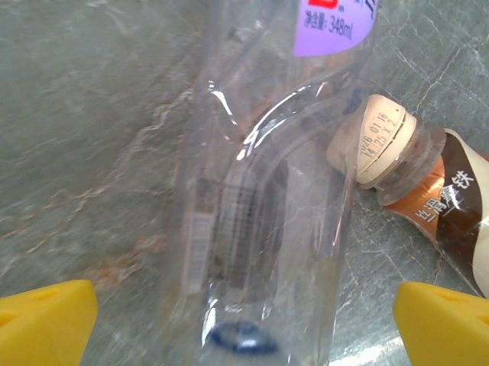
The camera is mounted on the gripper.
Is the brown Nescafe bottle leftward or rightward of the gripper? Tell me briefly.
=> I'd say right.
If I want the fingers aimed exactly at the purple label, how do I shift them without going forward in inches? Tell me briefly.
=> The offset is 0.9 inches to the right and 3.0 inches up.
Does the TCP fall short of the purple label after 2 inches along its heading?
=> No
